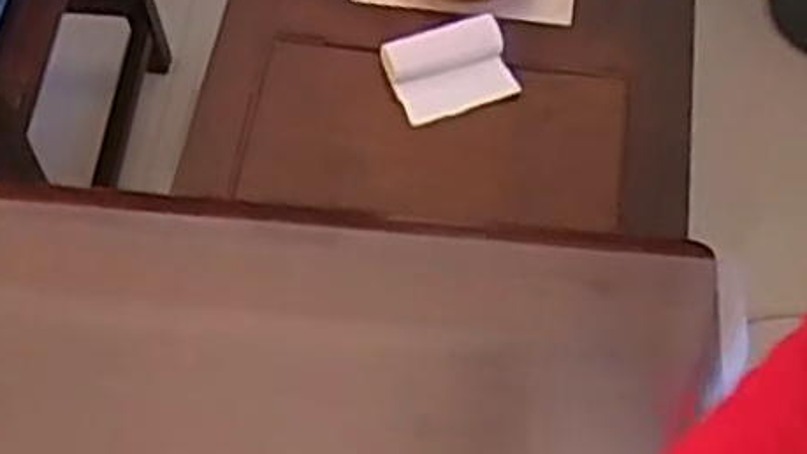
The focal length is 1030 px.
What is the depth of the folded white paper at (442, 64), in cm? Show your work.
Edges: (387, 81), (504, 43)
Actual size ≈ 10.4 cm
Apparent size = √((504 - 387)² + (81 - 43)²) = 123 px
Distance from the camera = focal length · actual size / apparent size = 1030 · 10.4 / 123 = 87.1 cm
